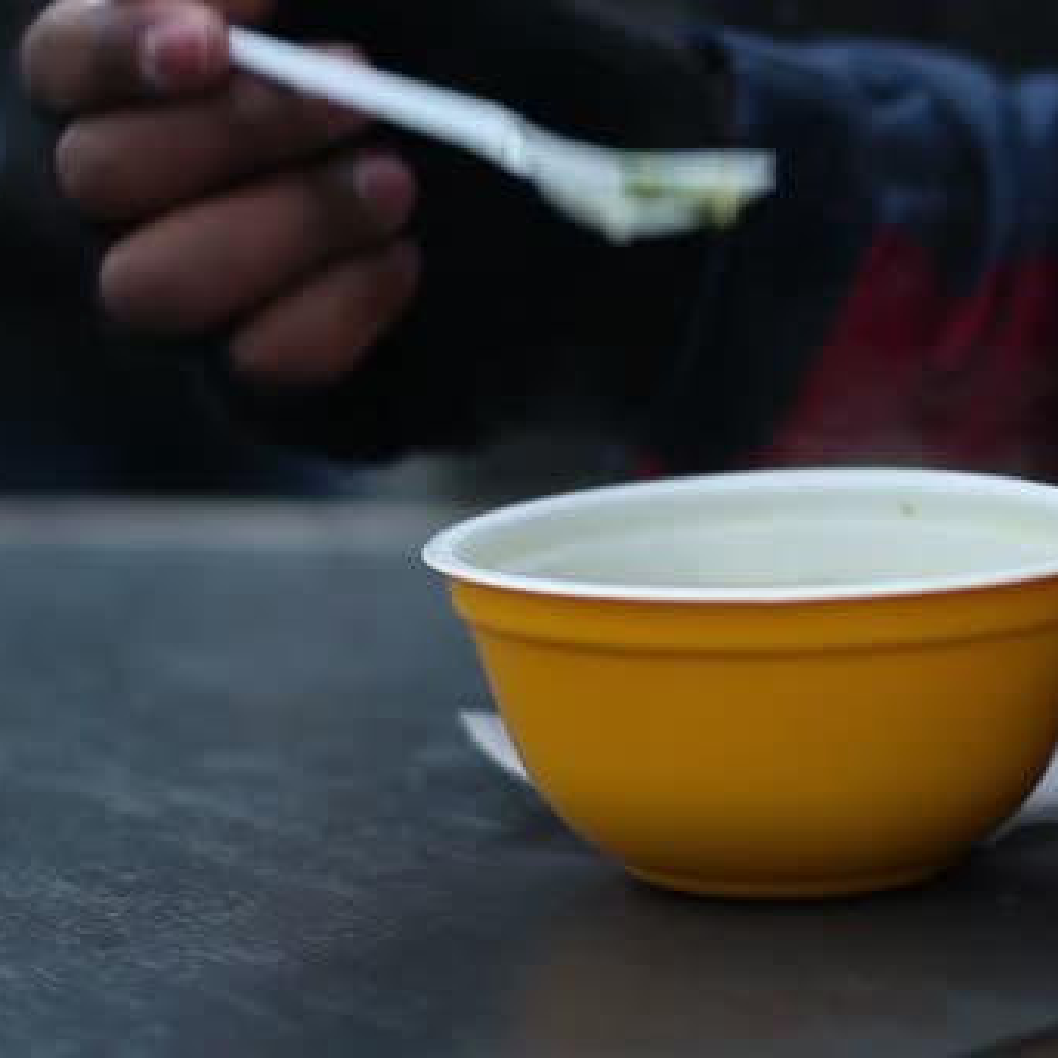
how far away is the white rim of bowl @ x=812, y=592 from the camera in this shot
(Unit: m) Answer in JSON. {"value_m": 0.591}
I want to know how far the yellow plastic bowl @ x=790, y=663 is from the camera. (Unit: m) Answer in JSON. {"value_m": 0.596}
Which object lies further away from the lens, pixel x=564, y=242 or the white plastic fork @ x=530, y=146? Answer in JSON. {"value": "pixel x=564, y=242"}
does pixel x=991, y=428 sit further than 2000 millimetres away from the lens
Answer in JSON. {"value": false}
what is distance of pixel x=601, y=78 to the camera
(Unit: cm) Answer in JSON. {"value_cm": 86.3}
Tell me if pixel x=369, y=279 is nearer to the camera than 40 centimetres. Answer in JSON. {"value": false}
